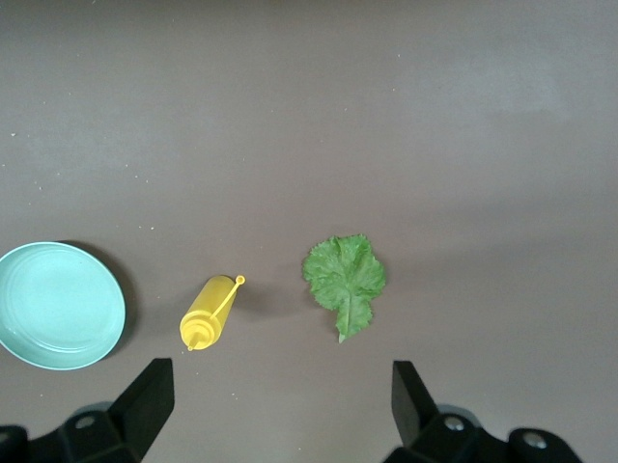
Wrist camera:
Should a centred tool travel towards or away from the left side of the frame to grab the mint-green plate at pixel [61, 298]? Towards
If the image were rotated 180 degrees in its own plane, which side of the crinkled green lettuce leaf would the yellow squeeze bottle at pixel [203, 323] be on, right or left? Right
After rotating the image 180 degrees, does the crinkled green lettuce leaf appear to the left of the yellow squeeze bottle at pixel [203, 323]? Yes
